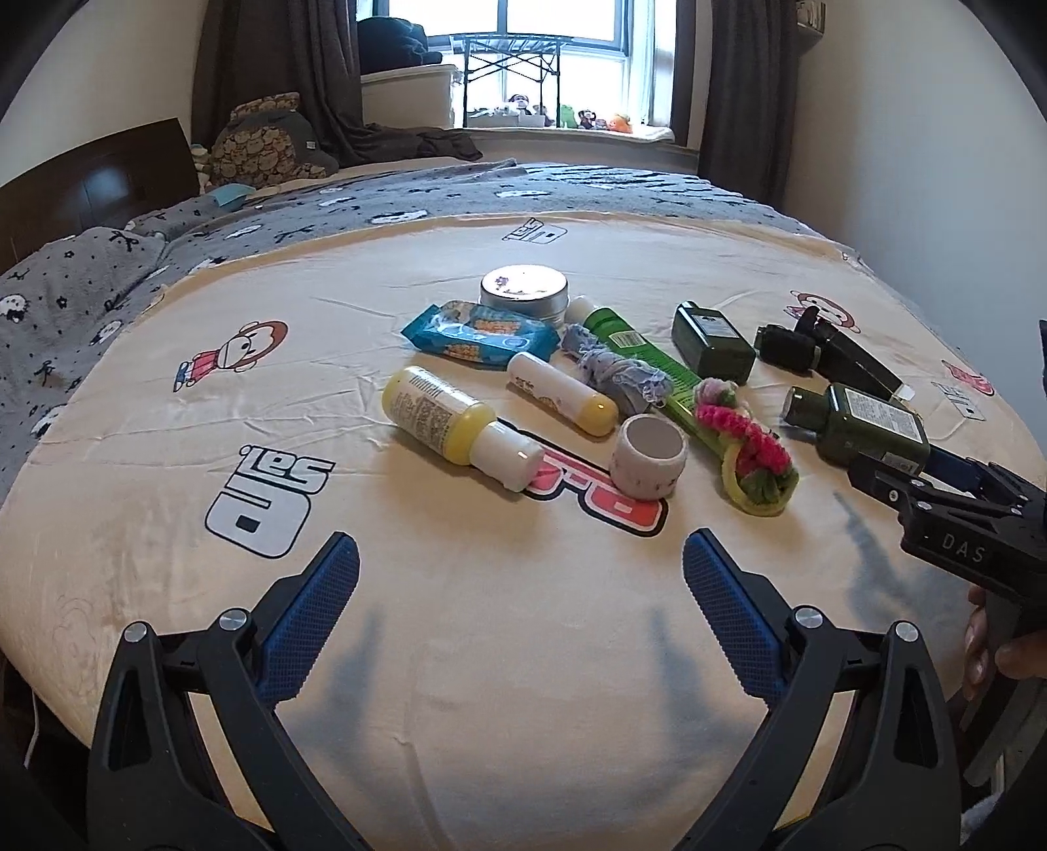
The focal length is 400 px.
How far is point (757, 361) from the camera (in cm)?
26.3
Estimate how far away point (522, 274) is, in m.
0.296
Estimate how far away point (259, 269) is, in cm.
43.6
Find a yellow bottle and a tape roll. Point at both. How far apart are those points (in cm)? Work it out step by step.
Yellow bottle: at (459, 427), depth ≈ 17.5 cm
Tape roll: at (645, 476), depth ≈ 16.7 cm
Offset across the image ≈ 8.3 cm
Depth offset = 17.5 - 16.7 = 0.8 cm
Distance = sqrt(offset across the image^2 + depth offset^2) = sqrt(8.3^2 + 0.8^2) = 8.3 cm
